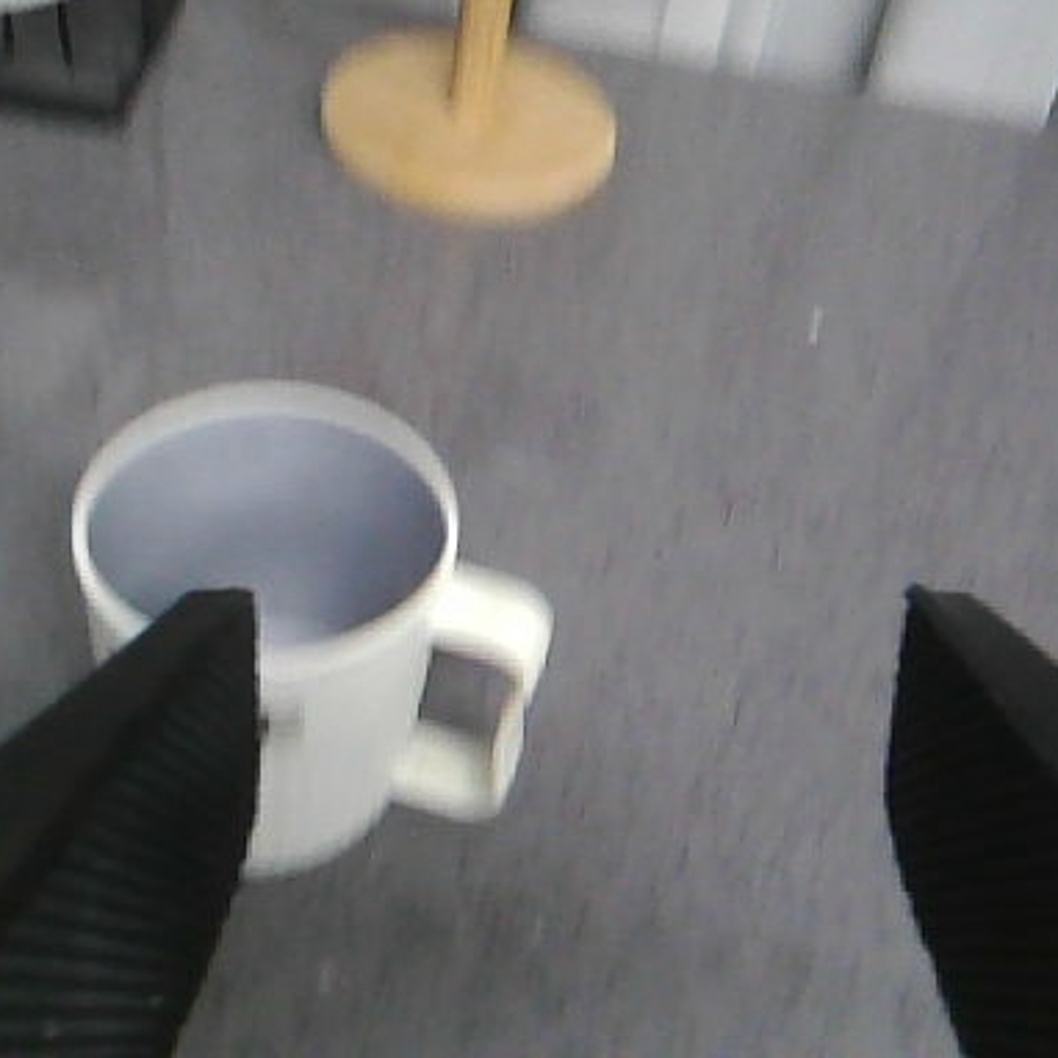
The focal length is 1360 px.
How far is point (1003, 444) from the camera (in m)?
0.513
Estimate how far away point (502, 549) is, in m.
0.437
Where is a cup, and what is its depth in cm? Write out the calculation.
Location: (292, 491)
Edge pixels: (165, 405), (453, 819)
Apparent size = √((453 - 165)² + (819 - 405)²) = 504 px
Real size ≈ 13.6 cm
Depth = focal length · real size / apparent size = 1360 · 13.6 / 504 = 36.7 cm
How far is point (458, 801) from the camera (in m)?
0.365
